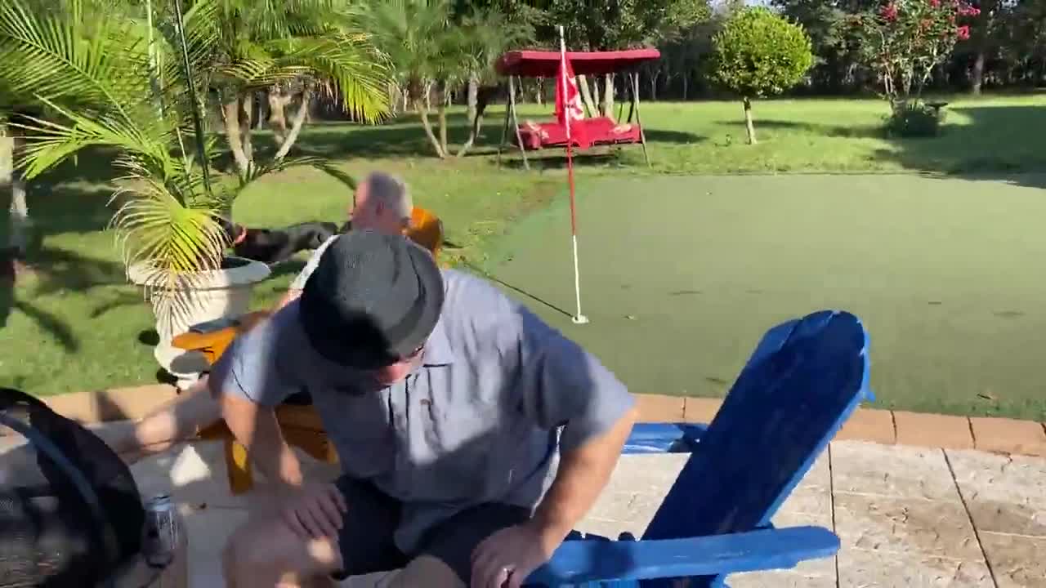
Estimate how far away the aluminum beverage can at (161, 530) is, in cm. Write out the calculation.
Opposite edges: (161, 494), (166, 565)
Actual size ≈ 14.0 cm
Size in the image = √((166 - 161)² + (565 - 494)²) = 71 px
Focal length ≈ 960 px
Distance from the camera = focal length × actual size / size in the image = 960 × 14.0 / 71 = 189.3 cm
